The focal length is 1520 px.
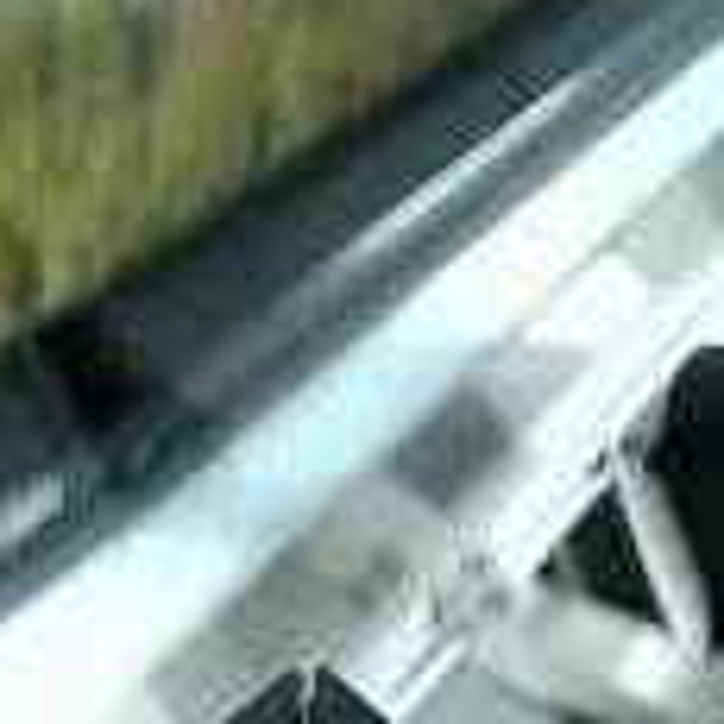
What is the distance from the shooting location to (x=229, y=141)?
0.53 m

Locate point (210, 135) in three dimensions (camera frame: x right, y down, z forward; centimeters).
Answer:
(-5.2, -7.7, 52.5)

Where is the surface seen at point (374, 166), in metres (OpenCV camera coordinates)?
(0.005, -0.074, 0.583)

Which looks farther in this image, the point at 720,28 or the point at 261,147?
the point at 720,28

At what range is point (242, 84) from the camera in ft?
1.76

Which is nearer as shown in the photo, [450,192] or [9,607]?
[9,607]

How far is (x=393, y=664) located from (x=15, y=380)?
179mm

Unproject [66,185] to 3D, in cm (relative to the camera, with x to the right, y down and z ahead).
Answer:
(-9.3, -5.6, 48.0)

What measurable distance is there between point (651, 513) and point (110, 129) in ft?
0.91

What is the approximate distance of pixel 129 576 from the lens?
1.507 feet

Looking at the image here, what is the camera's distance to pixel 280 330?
1.762 feet

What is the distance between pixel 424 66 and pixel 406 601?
0.691 ft

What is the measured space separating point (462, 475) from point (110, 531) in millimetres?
171

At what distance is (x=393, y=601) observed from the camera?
55.0 cm

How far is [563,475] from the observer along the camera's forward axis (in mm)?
597

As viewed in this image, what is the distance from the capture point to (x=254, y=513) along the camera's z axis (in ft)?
1.63

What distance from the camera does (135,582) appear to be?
460 mm

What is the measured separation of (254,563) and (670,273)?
0.30 metres

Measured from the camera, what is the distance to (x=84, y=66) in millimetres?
490

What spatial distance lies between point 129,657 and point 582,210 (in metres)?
0.30
